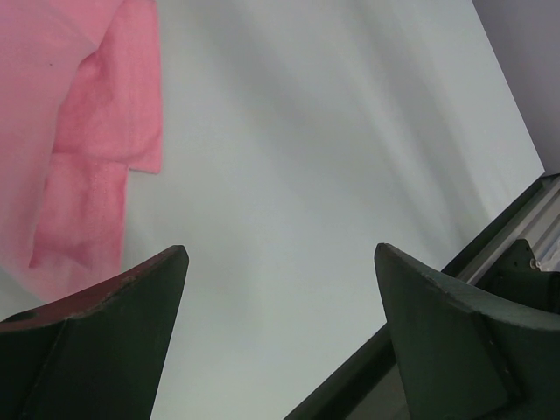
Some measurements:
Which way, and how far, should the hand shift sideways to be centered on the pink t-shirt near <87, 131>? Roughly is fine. left by 13 centimeters
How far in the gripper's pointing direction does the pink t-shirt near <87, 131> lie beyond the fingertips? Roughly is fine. ~10 centimeters
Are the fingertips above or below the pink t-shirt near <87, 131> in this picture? below
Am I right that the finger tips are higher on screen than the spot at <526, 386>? yes
